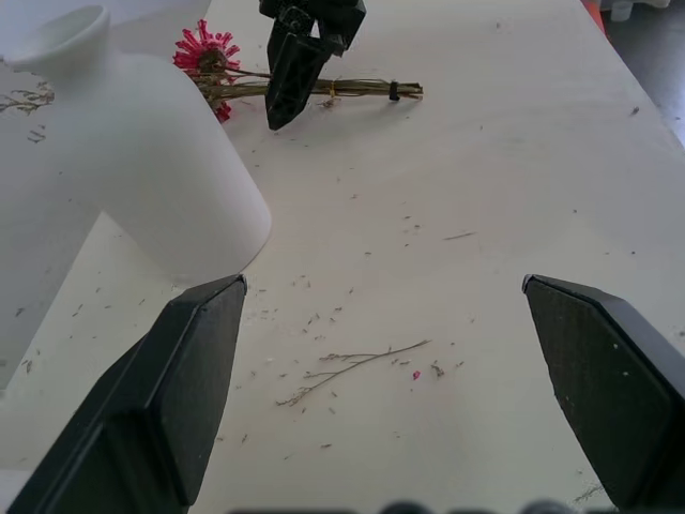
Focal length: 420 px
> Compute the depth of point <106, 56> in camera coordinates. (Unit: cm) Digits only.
16.9
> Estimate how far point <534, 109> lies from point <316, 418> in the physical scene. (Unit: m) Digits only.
0.227
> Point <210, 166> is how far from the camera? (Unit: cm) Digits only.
21.0
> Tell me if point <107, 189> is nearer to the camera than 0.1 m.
no
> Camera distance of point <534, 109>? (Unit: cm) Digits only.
26.6
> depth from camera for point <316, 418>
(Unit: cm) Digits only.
18.4
